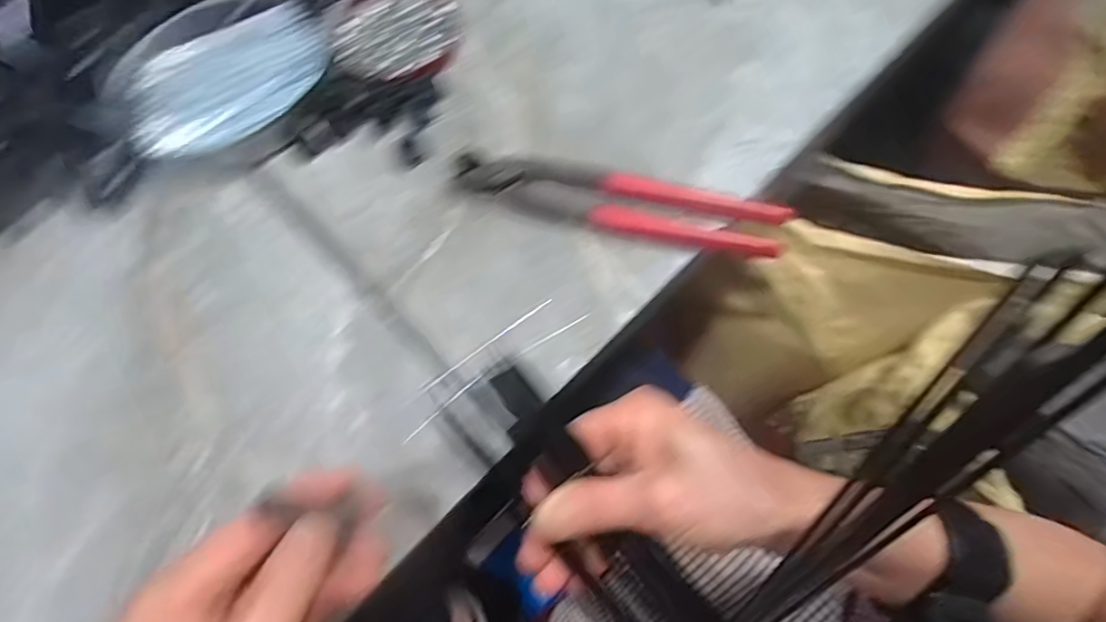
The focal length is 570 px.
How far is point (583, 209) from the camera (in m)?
0.338
